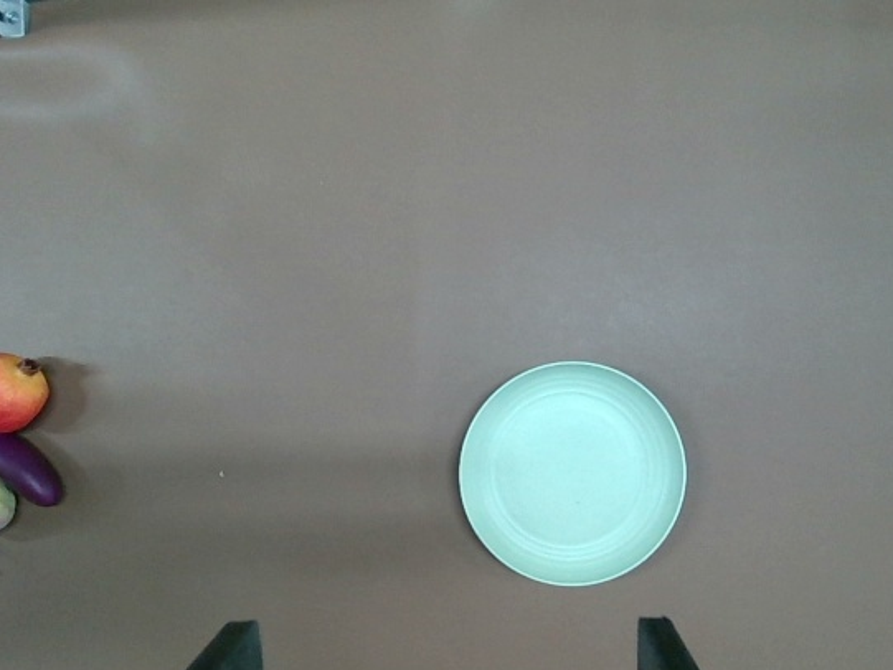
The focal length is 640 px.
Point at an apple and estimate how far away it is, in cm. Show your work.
Location: (2, 386)
Edge pixels: (4, 353), (4, 431)
Apparent size = 431 - 353 = 78 px
True size ≈ 7.7 cm
Distance = focal length × true size / apparent size = 640 × 7.7 / 78 = 63.2 cm
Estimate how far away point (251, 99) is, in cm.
65.1
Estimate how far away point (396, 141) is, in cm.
64.8
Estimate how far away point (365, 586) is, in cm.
67.2
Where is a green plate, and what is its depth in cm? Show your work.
Location: (571, 461)
Edge pixels: (459, 473), (685, 473)
Apparent size = 685 - 459 = 226 px
True size ≈ 22.6 cm
Distance = focal length × true size / apparent size = 640 × 22.6 / 226 = 64.0 cm
